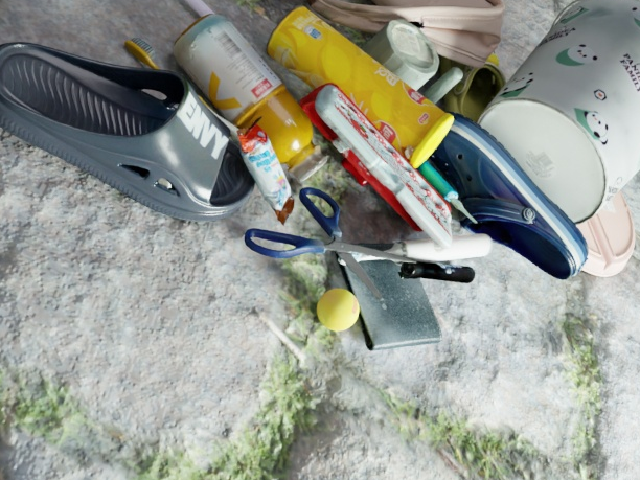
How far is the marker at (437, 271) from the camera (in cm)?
103.7
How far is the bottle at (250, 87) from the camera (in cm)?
97.3
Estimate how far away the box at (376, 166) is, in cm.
100.3
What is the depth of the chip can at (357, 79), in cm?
105.7
